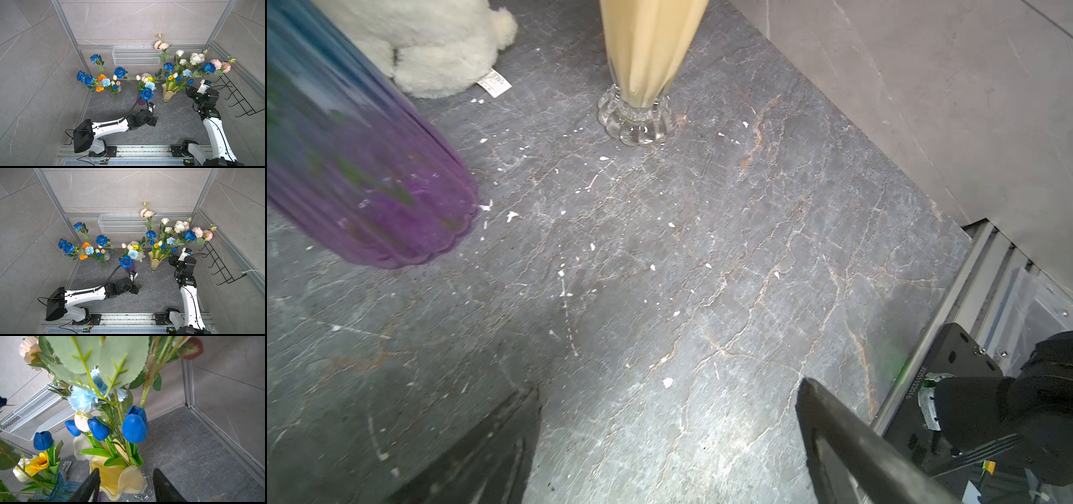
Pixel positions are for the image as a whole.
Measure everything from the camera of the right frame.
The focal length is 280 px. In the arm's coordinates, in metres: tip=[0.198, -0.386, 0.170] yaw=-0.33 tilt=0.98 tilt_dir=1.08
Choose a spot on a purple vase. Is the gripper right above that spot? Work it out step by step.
Purple vase: pixel (368, 186)
Where the gripper would land: (626, 401)
Error right in the image ≈ -0.175 m
Error up in the image ≈ 0.110 m
Image right, in the arm's axes = (cos(yaw), sin(yaw)) = (cos(-0.33), sin(-0.33)) = (0.946, -0.324)
Image up, in the arm's axes = (-sin(yaw), cos(yaw)) = (0.324, 0.946)
Move = error right × image right + error up × image up = -0.175 × (0.946, -0.324) + 0.110 × (0.324, 0.946) = (-0.130, 0.161) m
New position = tip + move = (0.198, -0.386) + (-0.130, 0.161) = (0.068, -0.225) m
Distance to move = √((-0.130)² + 0.161²) = 0.207 m
Lined up (within 0.02 m)? 0.207 ≥ 0.02, so no
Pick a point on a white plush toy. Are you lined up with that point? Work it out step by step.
White plush toy: pixel (432, 43)
Where the gripper would land: (626, 401)
Error right in the image ≈ -0.210 m
Error up in the image ≈ 0.284 m
Image right, in the arm's axes = (cos(yaw), sin(yaw)) = (cos(-0.33), sin(-0.33)) = (0.946, -0.324)
Image up, in the arm's axes = (-sin(yaw), cos(yaw)) = (0.324, 0.946)
Move = error right × image right + error up × image up = -0.210 × (0.946, -0.324) + 0.284 × (0.324, 0.946) = (-0.107, 0.337) m
New position = tip + move = (0.198, -0.386) + (-0.107, 0.337) = (0.091, -0.049) m
Distance to move = √((-0.107)² + 0.337²) = 0.354 m
Lined up (within 0.02 m)? 0.354 ≥ 0.02, so no
